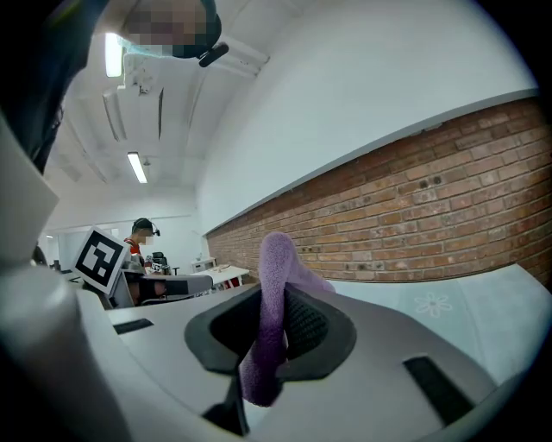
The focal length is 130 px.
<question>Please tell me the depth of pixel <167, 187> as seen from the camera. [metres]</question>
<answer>2.970</answer>
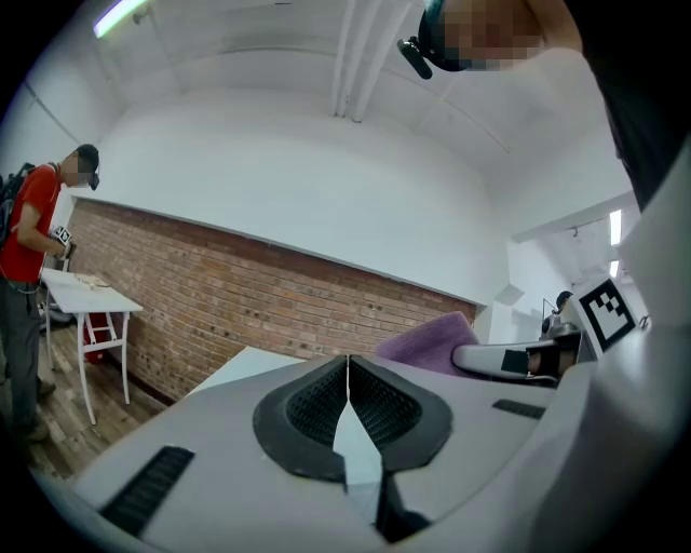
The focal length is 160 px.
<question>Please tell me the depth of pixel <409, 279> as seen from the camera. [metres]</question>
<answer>1.084</answer>
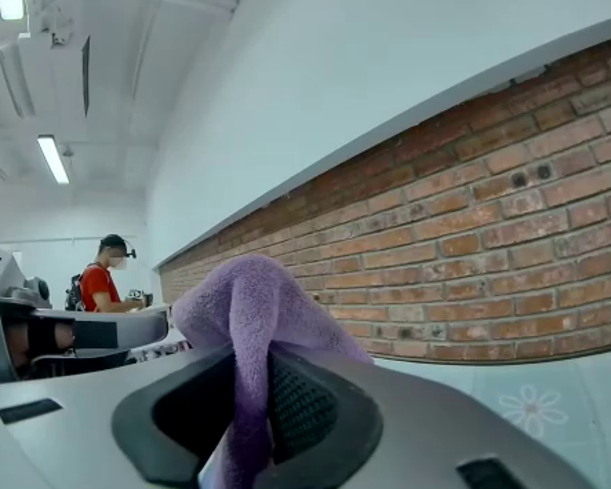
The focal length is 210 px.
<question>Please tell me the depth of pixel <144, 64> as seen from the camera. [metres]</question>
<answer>1.139</answer>
